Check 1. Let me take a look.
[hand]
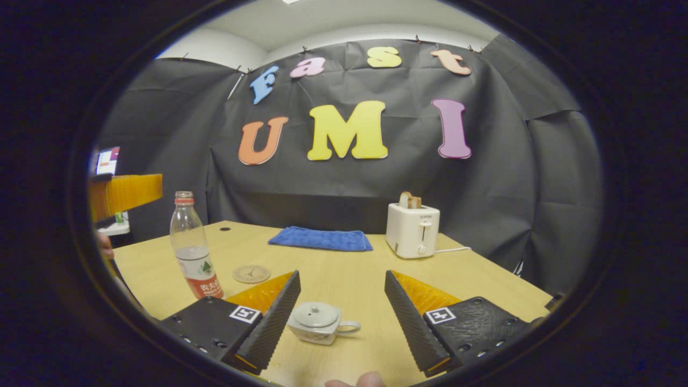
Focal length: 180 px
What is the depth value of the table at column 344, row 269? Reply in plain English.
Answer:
Close to 16.2 inches.
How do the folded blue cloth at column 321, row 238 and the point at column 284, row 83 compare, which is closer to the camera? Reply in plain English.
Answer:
The folded blue cloth at column 321, row 238 is in front.
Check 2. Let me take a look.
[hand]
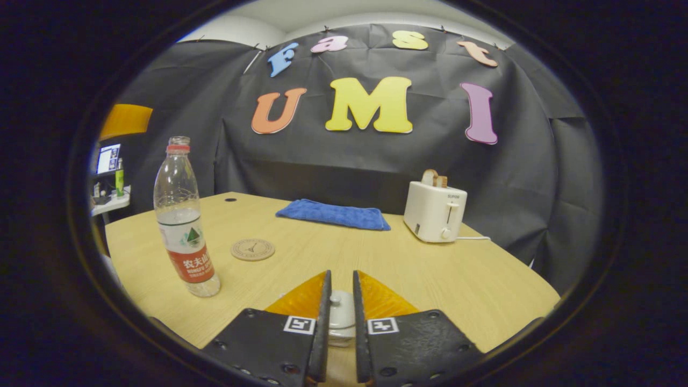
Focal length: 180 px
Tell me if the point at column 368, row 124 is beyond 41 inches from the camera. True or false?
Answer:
False
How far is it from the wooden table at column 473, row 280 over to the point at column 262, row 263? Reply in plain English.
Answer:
My estimate is 15.5 inches.
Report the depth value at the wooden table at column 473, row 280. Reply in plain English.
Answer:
Approximately 8.5 inches.
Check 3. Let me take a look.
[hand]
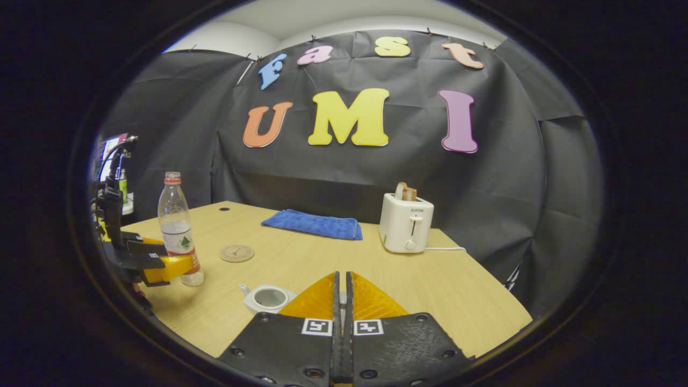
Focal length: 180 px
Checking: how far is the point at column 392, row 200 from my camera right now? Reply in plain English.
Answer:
About 18.6 inches.
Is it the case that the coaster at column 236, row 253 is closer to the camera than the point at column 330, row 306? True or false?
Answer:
False
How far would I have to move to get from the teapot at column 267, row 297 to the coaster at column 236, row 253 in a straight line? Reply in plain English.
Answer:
I get 9.2 inches.
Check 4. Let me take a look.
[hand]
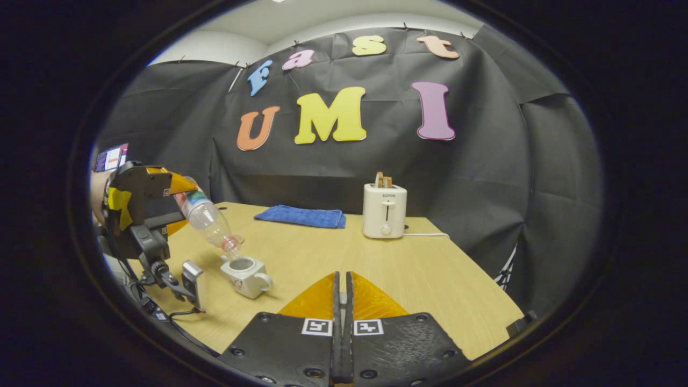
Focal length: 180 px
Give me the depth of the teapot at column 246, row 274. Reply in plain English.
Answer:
The teapot at column 246, row 274 sits about 7.5 inches away.
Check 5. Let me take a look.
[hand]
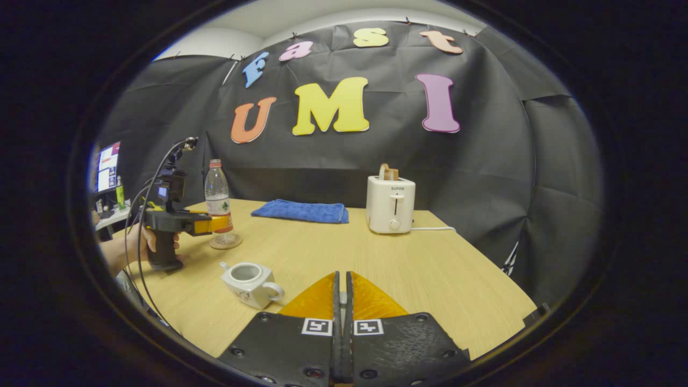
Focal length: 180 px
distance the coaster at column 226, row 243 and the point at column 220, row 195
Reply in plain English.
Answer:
Roughly 5.5 inches.
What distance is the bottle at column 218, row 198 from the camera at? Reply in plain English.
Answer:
Estimated at 12.0 inches.
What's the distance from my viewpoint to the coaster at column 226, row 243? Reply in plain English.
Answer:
Roughly 13.3 inches.
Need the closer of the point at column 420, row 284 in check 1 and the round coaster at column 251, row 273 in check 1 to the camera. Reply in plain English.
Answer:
The point at column 420, row 284 in check 1, I think.
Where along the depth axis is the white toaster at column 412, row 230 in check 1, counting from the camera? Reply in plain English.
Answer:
Estimated at 17.5 inches.
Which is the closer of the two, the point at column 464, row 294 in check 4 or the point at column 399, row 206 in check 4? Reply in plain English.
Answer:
The point at column 464, row 294 in check 4 is closest.
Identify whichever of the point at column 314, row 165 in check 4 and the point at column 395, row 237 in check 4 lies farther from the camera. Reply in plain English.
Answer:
The point at column 314, row 165 in check 4 is further.
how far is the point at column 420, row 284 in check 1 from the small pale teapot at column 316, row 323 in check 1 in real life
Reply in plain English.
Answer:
Around 5.2 inches, point to point.
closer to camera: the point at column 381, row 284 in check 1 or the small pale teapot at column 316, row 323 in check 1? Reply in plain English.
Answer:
The small pale teapot at column 316, row 323 in check 1 is nearer.
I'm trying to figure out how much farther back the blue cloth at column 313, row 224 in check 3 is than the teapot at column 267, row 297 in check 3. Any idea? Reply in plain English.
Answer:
I'd say 16.4 inches.
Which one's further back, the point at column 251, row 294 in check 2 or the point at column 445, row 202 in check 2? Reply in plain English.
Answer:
The point at column 445, row 202 in check 2, by depth.
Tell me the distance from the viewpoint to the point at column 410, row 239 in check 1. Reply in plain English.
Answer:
It's 17.6 inches away.
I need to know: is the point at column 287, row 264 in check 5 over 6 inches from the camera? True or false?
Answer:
True
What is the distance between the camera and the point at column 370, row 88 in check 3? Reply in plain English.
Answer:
Somewhere near 24.1 inches.
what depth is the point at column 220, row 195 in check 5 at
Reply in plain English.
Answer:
Estimated at 12.1 inches.
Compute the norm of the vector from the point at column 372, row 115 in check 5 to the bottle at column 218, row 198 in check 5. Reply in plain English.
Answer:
Roughly 24.5 inches.
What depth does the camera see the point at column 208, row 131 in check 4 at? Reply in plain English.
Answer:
The depth is 34.4 inches.
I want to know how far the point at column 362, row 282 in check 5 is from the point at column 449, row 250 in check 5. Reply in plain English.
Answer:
Roughly 13.1 inches.
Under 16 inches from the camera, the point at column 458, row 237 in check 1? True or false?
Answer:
False
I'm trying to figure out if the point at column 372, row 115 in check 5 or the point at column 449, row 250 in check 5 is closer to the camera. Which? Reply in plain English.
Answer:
the point at column 449, row 250 in check 5
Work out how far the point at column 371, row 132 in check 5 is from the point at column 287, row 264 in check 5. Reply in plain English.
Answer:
About 23.3 inches.
